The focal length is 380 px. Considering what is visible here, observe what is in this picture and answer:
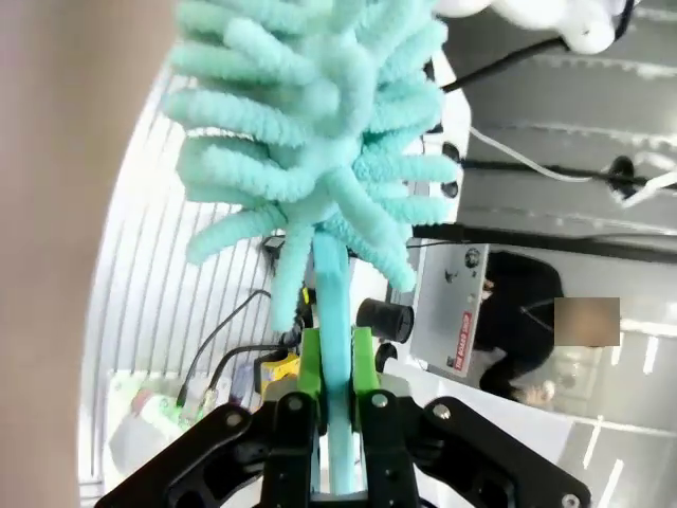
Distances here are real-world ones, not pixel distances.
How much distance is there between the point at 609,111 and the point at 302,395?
2896mm

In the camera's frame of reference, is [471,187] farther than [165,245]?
Yes

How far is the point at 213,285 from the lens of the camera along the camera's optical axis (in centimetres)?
60.4

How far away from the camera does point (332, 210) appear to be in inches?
4.06

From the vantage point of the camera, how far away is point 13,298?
241mm

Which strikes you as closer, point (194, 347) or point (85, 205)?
point (85, 205)

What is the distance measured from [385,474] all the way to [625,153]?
2770 mm

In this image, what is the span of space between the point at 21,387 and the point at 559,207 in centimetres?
263.9

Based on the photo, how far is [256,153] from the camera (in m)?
0.095

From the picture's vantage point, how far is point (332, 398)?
0.403 ft

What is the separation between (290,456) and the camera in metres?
0.083

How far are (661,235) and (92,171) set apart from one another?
269.1 centimetres

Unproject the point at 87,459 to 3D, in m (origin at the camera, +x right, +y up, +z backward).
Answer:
(-0.376, -0.296, -0.424)

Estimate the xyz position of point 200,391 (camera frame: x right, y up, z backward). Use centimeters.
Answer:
(-22.6, -21.1, -56.5)

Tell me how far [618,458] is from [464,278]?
209.2 cm

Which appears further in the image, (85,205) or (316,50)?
(85,205)

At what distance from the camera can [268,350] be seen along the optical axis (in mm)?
729

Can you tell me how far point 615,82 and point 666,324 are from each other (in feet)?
5.564

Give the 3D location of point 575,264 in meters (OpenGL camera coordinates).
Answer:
(1.481, -0.026, -2.107)

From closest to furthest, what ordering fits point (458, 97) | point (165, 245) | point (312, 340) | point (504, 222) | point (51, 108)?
point (312, 340), point (51, 108), point (165, 245), point (458, 97), point (504, 222)

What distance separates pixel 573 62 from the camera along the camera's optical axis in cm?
221.1

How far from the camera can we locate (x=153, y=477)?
0.245ft

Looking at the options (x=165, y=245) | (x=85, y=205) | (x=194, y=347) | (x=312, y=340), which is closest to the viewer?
(x=312, y=340)
